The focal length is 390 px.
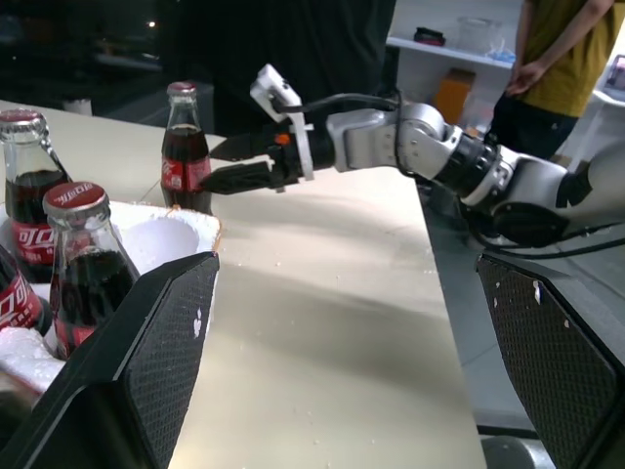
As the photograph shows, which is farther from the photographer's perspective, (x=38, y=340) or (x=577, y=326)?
(x=38, y=340)

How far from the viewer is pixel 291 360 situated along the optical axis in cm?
33.5

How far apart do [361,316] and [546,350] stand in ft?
1.054

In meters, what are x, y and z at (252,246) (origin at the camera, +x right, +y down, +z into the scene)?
(-0.070, 0.012, 0.453)

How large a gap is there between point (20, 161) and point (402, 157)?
0.316 meters

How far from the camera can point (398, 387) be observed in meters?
0.328

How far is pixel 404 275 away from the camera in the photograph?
1.475 feet

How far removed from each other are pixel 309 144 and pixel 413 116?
0.340 feet

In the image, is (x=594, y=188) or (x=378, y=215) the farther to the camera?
(x=378, y=215)

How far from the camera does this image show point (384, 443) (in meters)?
0.286

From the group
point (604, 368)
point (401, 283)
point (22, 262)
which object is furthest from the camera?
point (401, 283)

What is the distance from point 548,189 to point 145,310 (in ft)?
1.273

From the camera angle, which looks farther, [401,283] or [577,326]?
[401,283]

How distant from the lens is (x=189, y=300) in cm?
8.1

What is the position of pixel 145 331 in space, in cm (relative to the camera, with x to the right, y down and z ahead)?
(-2.7, 1.6, 6.3)

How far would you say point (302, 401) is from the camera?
11.98 inches

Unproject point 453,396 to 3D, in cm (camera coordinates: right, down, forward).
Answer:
(12.2, 13.8, 32.9)

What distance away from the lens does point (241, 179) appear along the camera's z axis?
0.395 metres

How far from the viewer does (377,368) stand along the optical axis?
1.116 feet

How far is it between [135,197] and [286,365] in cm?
31.9

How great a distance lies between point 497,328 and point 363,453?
229 mm

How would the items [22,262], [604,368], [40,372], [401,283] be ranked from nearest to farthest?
[604,368] < [40,372] < [22,262] < [401,283]

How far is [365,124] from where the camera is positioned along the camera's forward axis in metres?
0.374
